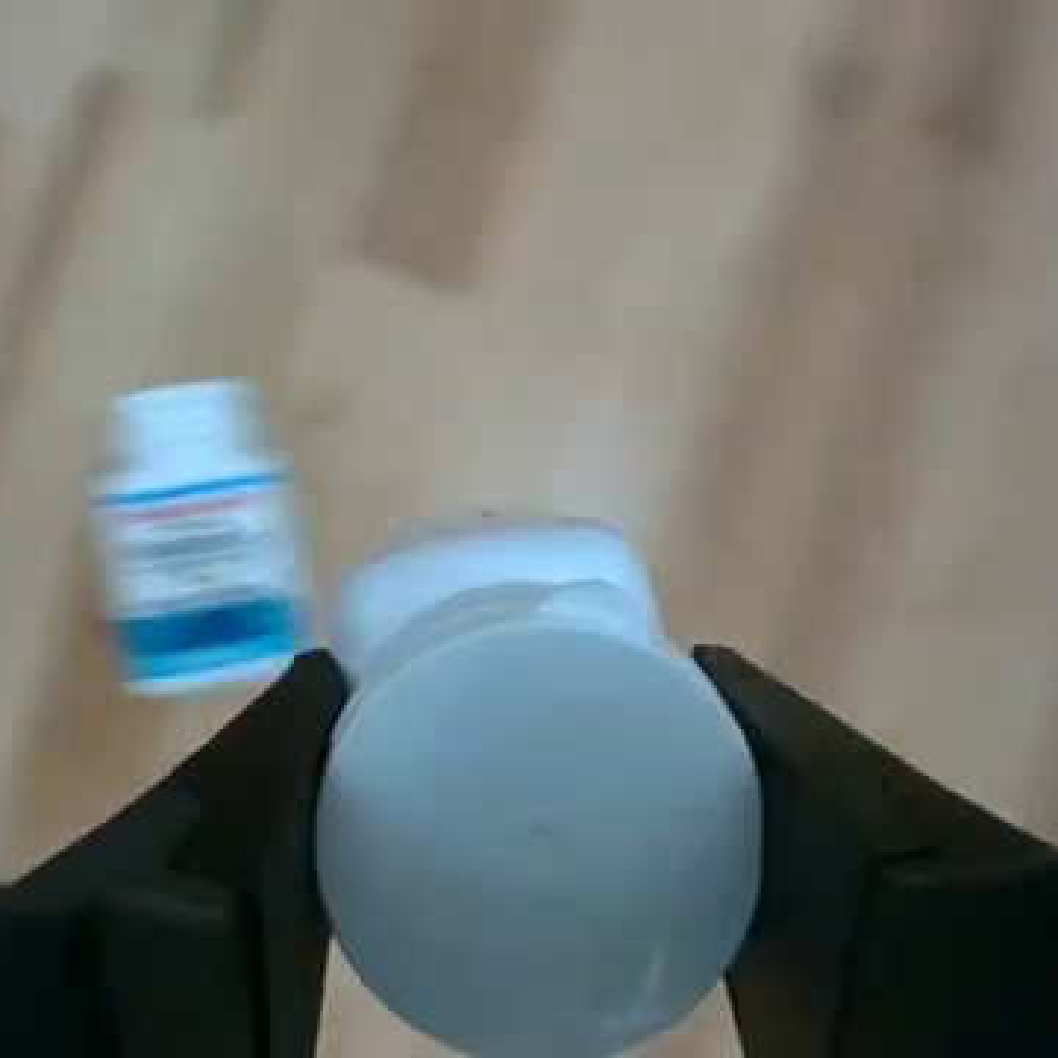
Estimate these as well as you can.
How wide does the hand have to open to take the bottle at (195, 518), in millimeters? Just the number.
51
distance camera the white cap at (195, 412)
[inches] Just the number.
10.2
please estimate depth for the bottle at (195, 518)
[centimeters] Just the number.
25.7
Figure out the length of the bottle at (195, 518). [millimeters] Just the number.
81
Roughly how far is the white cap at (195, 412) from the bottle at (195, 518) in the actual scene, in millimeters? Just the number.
29
